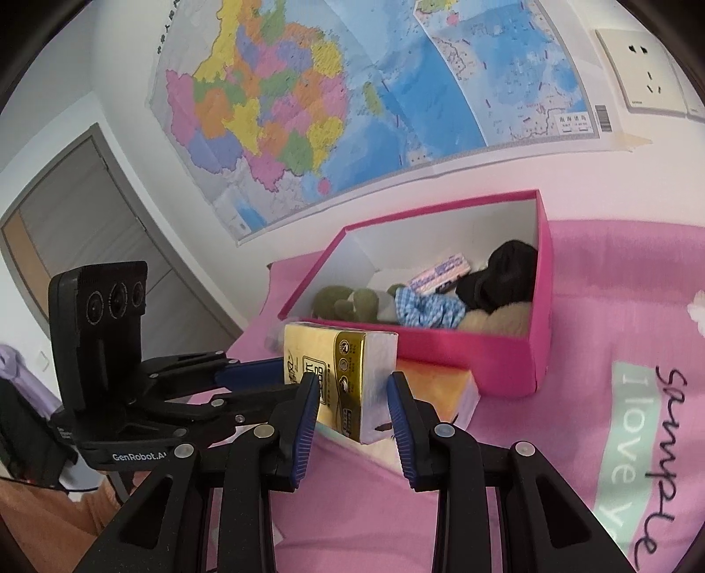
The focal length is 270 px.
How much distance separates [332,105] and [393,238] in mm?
208

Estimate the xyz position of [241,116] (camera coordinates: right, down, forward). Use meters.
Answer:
(-0.210, -0.360, 0.376)

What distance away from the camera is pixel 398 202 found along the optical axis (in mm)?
365

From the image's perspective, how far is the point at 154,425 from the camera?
88 mm

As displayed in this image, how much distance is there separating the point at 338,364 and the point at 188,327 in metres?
1.49

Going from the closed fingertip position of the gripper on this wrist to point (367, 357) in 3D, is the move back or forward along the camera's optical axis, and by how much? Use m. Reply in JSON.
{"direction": "back", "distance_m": 0.018}

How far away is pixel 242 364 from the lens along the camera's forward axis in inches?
6.64

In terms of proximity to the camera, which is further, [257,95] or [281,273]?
[281,273]

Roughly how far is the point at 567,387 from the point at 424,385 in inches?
4.90

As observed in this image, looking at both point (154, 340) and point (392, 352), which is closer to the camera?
point (392, 352)

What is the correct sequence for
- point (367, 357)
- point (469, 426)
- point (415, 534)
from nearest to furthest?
1. point (367, 357)
2. point (415, 534)
3. point (469, 426)

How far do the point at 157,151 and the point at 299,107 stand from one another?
31.45 inches

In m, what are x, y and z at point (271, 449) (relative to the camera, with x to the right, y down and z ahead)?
(-0.025, 0.041, 0.070)

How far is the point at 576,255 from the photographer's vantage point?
216 millimetres

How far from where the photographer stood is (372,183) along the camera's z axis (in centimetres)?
36.0

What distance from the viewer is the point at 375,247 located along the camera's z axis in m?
0.40

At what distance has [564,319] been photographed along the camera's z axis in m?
0.20

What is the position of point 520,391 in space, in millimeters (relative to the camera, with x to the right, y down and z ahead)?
(128, 63, 176)

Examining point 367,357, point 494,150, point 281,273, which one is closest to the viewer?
point 367,357

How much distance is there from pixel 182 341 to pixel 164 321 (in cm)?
15.2

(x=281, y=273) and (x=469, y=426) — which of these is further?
(x=281, y=273)

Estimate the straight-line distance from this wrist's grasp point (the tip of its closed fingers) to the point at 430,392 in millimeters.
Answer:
80

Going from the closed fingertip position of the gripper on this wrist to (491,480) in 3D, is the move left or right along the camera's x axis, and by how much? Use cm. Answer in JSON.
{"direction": "right", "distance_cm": 3.8}

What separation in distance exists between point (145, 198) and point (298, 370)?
158.1 cm

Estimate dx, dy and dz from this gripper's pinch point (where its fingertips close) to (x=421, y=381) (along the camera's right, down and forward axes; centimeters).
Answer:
(5.0, 1.7, 6.7)

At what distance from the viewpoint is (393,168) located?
32.2cm

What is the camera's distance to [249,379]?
168 mm
